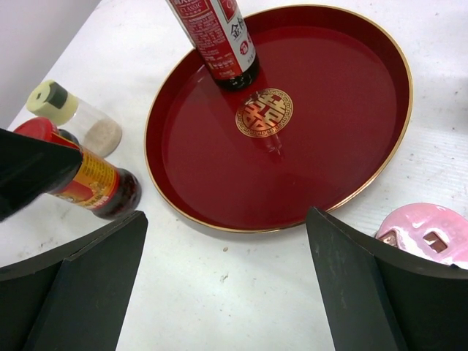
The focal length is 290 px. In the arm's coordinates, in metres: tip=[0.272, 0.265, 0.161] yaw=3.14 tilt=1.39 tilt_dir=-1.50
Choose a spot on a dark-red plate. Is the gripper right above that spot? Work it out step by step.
Dark-red plate: at (320, 124)
Going straight down, the gripper lands at: (285, 267)
Error right in the image ≈ 0.055 m
Error up in the image ≈ 0.141 m
Image right, in the arm's axes = (cos(yaw), sin(yaw)) = (cos(3.14), sin(3.14)) = (-1.000, 0.002)
Image up, in the arm's axes = (-sin(yaw), cos(yaw)) = (-0.002, -1.000)
Move = error right * image right + error up * image up = 0.055 * (-1.000, 0.002) + 0.141 * (-0.002, -1.000) = (-0.055, -0.141) m
Target = tip + move = (0.272, 0.265) + (-0.055, -0.141) = (0.217, 0.124) m
Length of the move = sqrt((-0.055)^2 + (-0.141)^2) = 0.151 m
Lined up (within 0.02 m)? 0.151 >= 0.02, so no
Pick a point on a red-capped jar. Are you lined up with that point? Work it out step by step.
Red-capped jar: at (106, 189)
Going straight down, the gripper lands at: (285, 267)
Error right in the image ≈ -0.174 m
Error up in the image ≈ 0.085 m
Image right, in the arm's axes = (cos(yaw), sin(yaw)) = (cos(3.14), sin(3.14)) = (-1.000, 0.002)
Image up, in the arm's axes = (-sin(yaw), cos(yaw)) = (-0.002, -1.000)
Move = error right * image right + error up * image up = -0.174 * (-1.000, 0.002) + 0.085 * (-0.002, -1.000) = (0.174, -0.085) m
Target = tip + move = (0.272, 0.265) + (0.174, -0.085) = (0.446, 0.180) m
Length of the move = sqrt(0.174^2 + (-0.085)^2) = 0.194 m
Lined up (within 0.02 m)? 0.194 >= 0.02, so no
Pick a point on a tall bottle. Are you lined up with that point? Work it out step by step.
Tall bottle: at (213, 25)
Going straight down, the gripper lands at: (285, 267)
Error right in the image ≈ -0.025 m
Error up in the image ≈ 0.214 m
Image right, in the arm's axes = (cos(yaw), sin(yaw)) = (cos(3.14), sin(3.14)) = (-1.000, 0.002)
Image up, in the arm's axes = (-sin(yaw), cos(yaw)) = (-0.002, -1.000)
Move = error right * image right + error up * image up = -0.025 * (-1.000, 0.002) + 0.214 * (-0.002, -1.000) = (0.025, -0.214) m
Target = tip + move = (0.272, 0.265) + (0.025, -0.214) = (0.297, 0.051) m
Length of the move = sqrt(0.025^2 + (-0.214)^2) = 0.215 m
Lined up (within 0.02 m)? 0.215 >= 0.02, so no
